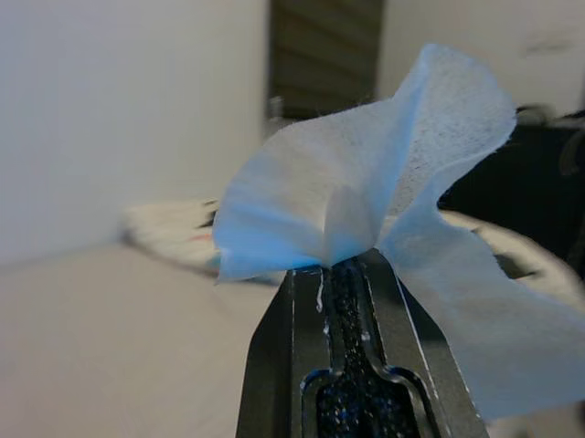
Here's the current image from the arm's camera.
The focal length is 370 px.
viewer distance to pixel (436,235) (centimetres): 8.8
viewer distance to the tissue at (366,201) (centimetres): 8.6
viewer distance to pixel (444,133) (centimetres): 9.4
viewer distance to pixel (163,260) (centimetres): 84.2
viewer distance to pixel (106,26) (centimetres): 84.0
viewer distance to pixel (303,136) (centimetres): 9.8
